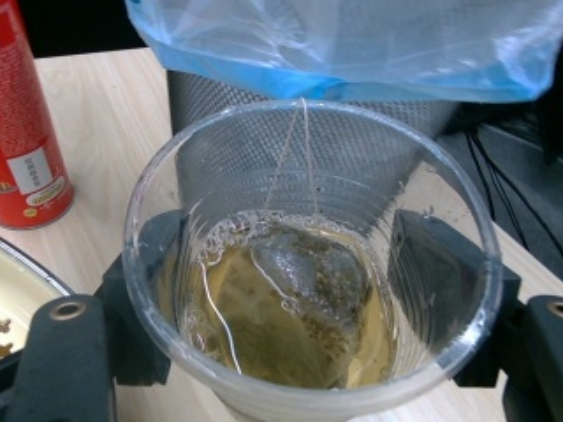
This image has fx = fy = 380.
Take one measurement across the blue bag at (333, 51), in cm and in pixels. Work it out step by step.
Physical size ≈ 19.3 cm
Opposite edges: (153, 51), (558, 51)
Apparent size = 558 - 153 = 405 px
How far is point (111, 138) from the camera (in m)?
0.406
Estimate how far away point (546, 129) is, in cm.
151.1
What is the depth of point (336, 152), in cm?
12.1
